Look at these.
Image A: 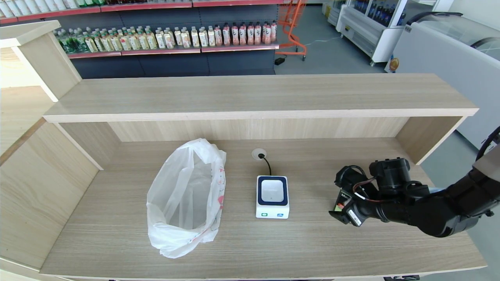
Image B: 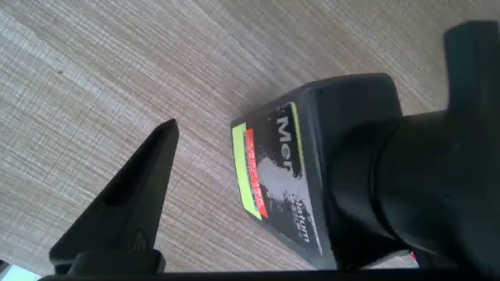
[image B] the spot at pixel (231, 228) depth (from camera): 18.6 centimeters
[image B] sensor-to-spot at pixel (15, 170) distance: 15.7 centimeters
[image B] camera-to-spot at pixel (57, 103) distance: 15.4 centimeters
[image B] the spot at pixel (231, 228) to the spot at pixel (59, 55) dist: 15.6 centimeters
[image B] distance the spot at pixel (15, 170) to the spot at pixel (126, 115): 7.5 centimeters
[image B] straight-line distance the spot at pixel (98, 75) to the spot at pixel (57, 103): 3.0 centimeters
